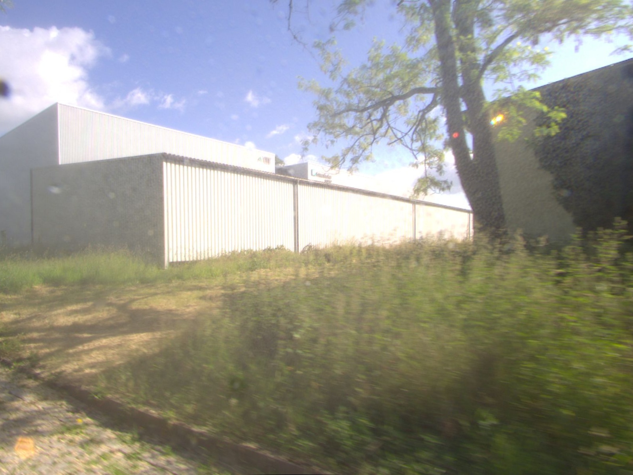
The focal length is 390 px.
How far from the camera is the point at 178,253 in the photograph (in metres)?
14.5

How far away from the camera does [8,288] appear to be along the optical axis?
10044 millimetres

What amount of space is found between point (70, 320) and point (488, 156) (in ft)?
28.5

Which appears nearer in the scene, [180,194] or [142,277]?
[142,277]

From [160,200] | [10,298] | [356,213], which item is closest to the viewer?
[10,298]

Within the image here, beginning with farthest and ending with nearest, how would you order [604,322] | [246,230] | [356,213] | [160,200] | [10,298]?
[356,213]
[246,230]
[160,200]
[10,298]
[604,322]

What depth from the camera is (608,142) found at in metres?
9.17

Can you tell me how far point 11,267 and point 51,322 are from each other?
5.76 m

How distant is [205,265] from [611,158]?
11.3 m

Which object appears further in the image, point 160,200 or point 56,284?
point 160,200

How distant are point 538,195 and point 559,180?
53cm

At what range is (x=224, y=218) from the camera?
1634 cm

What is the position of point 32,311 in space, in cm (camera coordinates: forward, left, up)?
(727, 556, -139)

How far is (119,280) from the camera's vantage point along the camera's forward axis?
10.9 meters

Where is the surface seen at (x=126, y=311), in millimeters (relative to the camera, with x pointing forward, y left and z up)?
(7150, 3603, -1351)

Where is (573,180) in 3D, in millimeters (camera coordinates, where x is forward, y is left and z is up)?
(9420, -5950, 1265)

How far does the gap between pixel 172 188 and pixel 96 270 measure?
424cm

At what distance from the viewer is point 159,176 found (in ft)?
47.1

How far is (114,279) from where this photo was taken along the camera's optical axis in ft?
36.8

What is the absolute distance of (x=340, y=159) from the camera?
1365 centimetres

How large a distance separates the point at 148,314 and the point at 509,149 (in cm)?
947

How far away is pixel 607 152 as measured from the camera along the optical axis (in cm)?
916

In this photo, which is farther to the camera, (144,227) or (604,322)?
(144,227)
